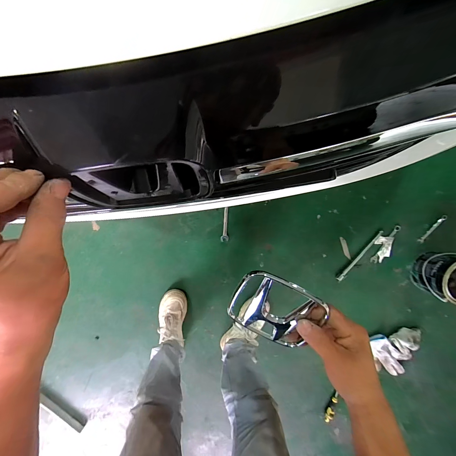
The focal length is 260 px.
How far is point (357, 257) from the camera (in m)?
0.997
